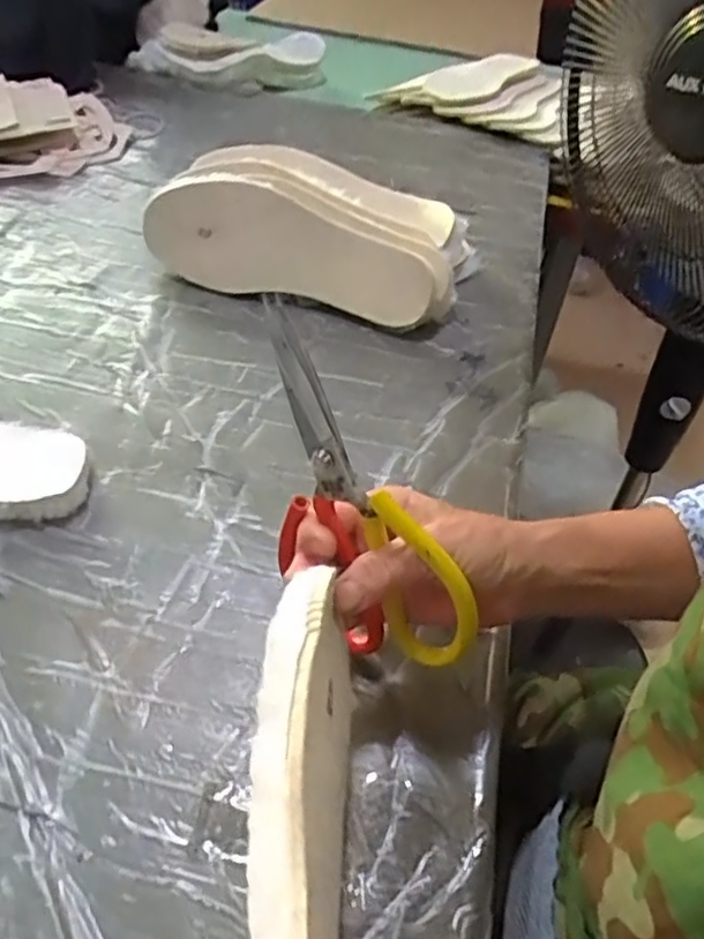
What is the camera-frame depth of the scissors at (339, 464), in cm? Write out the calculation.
Opposite edges: (266, 295), (456, 661)
Actual span across the line of sight ≈ 19.4 cm
Span in the image = √((456 − 266)² + (661 − 295)²) = 412 px
Focal length ≈ 730 px
Depth = focal length × actual span ÷ span in the image = 730 × 19.4 ÷ 412 = 34.4 cm
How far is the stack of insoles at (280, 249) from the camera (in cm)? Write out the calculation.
Opposite edges: (146, 204), (453, 269)
Actual span across the line of sight ≈ 27.7 cm
Span in the image = √((453 − 146)² + (269 − 204)²) = 314 px
Depth = focal length × actual span ÷ span in the image = 730 × 27.7 ÷ 314 = 64.4 cm
